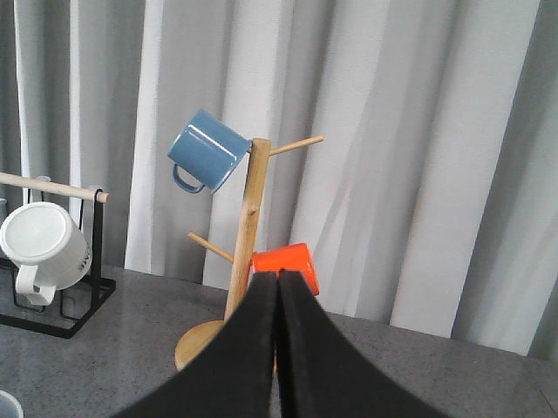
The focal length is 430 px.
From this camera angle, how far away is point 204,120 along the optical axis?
0.452m

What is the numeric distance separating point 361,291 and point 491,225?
0.217 metres

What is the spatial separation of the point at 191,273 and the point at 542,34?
624 mm

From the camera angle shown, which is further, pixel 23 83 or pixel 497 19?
pixel 23 83

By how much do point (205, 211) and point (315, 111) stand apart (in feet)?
0.823

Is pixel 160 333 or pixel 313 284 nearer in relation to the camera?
pixel 313 284

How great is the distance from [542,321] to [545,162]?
26.0 centimetres

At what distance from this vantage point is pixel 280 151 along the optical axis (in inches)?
18.26

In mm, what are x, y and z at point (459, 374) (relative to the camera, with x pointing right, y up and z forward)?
(254, -245, 601)

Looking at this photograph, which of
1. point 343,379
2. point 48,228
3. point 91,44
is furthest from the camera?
point 91,44

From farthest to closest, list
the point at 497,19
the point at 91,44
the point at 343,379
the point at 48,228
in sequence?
the point at 91,44 > the point at 497,19 > the point at 48,228 > the point at 343,379

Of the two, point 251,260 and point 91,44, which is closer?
point 251,260

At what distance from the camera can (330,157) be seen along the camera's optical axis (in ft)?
2.034

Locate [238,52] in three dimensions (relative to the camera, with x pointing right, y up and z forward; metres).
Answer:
(-0.053, 0.205, 0.604)

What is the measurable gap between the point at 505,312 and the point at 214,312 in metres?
0.440

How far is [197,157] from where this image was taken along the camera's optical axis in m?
0.447

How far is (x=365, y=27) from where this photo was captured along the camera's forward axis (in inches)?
22.03

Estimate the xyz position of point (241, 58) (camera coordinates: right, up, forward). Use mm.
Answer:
(-48, 197, 605)

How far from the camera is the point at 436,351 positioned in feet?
2.111

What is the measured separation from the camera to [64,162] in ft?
2.367

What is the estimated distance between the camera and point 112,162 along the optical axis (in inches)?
28.13

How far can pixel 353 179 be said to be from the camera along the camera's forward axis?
2.044 feet

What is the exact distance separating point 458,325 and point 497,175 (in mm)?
246
